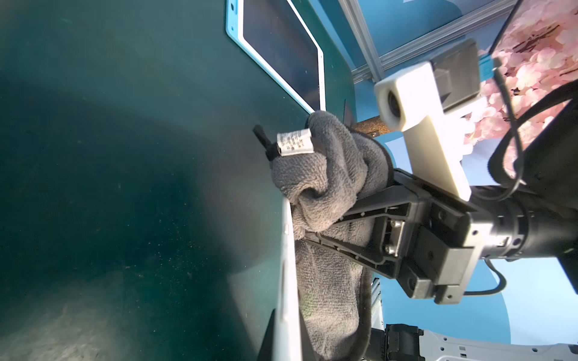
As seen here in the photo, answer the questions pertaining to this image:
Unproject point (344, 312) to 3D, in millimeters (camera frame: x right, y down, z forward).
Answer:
(48, 88, 163)

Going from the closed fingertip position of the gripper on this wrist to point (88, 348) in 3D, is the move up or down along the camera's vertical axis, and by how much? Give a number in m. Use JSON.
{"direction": "down", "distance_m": 0.038}

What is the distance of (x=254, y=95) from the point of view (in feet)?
0.888

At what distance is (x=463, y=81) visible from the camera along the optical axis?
112mm

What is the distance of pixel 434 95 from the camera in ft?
0.377

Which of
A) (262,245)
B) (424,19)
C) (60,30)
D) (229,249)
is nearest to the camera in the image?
(60,30)

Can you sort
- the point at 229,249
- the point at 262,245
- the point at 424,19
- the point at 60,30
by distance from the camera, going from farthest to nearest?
the point at 424,19 → the point at 262,245 → the point at 229,249 → the point at 60,30

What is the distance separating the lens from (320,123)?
15.1 cm

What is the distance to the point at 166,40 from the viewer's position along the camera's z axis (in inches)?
7.13

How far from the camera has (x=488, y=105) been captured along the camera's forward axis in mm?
417

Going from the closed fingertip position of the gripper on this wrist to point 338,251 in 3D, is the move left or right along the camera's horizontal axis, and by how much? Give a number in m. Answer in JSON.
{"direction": "right", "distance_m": 0.041}

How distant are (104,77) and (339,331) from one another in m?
0.252

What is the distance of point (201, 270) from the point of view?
0.190m

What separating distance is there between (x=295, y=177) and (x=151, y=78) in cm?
14.7

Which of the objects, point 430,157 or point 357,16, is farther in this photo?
point 357,16

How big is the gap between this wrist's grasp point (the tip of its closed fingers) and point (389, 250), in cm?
9.3

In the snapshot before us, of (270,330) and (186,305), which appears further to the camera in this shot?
(186,305)

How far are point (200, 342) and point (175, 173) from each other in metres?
0.144

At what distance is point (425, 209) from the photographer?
0.142 m

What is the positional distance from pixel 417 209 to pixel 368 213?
33 millimetres

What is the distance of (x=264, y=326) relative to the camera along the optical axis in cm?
25.1

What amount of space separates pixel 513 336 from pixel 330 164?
783 millimetres

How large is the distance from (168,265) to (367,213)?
0.537ft

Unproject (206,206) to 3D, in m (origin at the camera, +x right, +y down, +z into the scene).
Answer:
(-0.077, 0.009, 0.200)

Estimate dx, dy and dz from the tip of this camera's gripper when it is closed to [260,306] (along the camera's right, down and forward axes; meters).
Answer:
(-0.030, 0.076, 0.152)

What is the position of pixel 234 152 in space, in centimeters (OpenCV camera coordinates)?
(-5.9, -4.7, 23.4)

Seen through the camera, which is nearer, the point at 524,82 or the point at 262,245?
the point at 262,245
